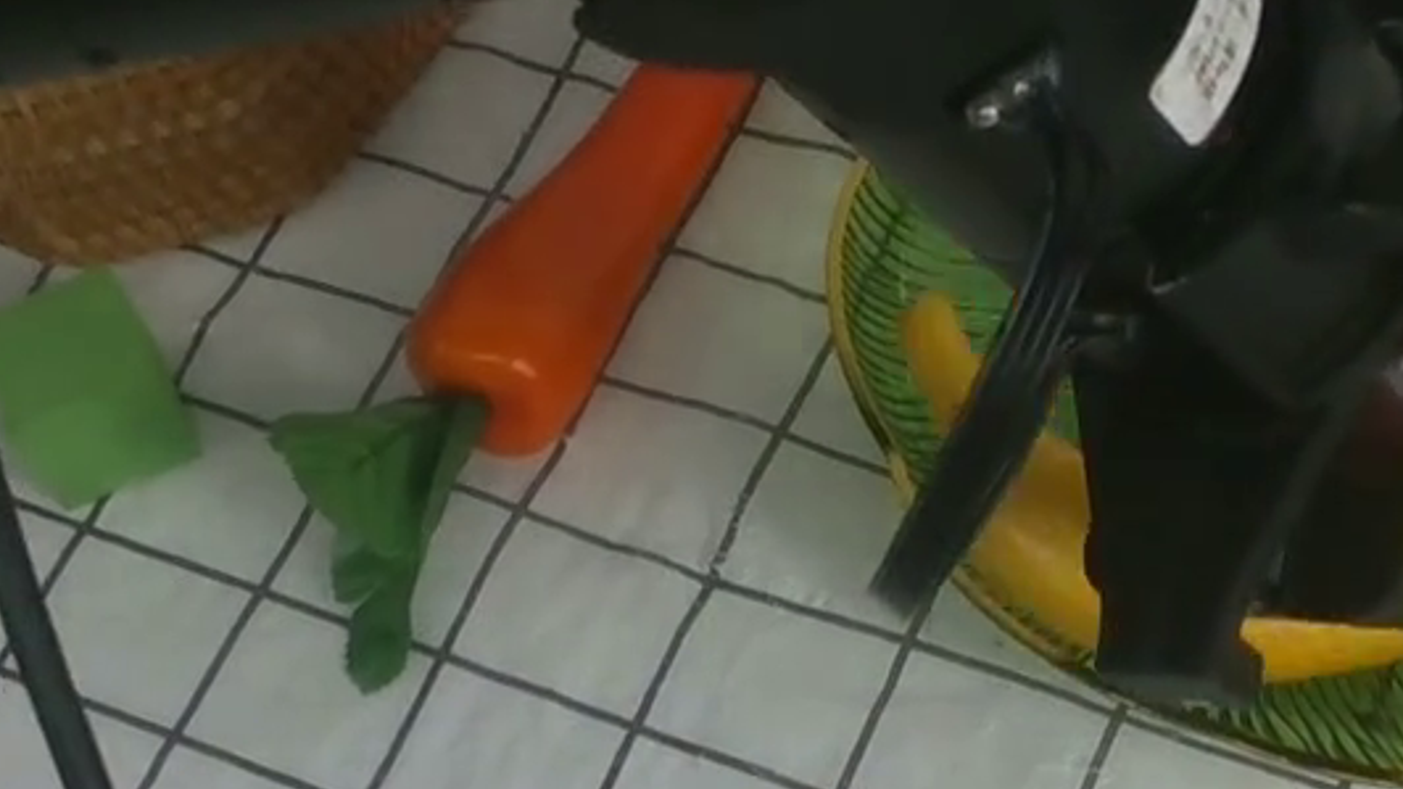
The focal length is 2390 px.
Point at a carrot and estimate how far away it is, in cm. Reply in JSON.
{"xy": [518, 325], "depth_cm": 52.5}
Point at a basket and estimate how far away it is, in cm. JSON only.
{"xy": [130, 162], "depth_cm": 55.6}
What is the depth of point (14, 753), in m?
0.532
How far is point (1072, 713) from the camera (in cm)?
50.4
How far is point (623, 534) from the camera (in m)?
0.538
